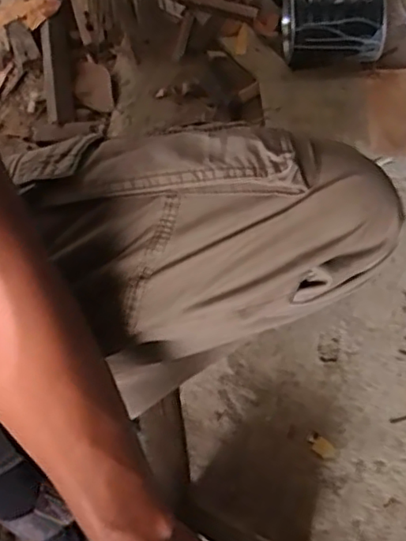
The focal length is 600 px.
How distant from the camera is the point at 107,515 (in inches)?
15.92

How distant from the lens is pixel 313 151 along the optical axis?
1.344 feet

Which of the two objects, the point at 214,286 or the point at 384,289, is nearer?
the point at 214,286

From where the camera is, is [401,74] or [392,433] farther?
[401,74]

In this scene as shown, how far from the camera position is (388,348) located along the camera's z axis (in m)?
0.670

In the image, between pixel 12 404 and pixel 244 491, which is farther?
pixel 244 491

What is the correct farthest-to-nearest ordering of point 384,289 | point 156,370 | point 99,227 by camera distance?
1. point 384,289
2. point 156,370
3. point 99,227

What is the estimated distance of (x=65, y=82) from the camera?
84.1cm

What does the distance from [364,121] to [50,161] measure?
1.609 feet

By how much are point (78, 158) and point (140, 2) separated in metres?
0.469

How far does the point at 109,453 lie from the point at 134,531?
0.063 m

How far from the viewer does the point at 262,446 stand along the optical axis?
637mm

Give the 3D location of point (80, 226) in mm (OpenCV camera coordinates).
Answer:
(-78, -30, 396)

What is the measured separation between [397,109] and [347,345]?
327 millimetres

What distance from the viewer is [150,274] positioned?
397mm

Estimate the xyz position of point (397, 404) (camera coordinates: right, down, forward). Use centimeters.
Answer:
(20.9, 14.1, 65.1)

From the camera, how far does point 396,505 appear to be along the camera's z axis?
0.617 metres

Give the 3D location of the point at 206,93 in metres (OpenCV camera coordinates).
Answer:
(0.004, -0.237, 0.778)

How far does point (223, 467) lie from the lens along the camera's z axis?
0.628 m

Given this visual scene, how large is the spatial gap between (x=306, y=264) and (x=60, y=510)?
33.7 cm

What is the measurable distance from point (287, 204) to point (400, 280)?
1.143 ft

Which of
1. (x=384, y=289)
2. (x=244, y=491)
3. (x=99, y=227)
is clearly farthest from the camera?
(x=384, y=289)

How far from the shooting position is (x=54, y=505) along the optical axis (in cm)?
57.7
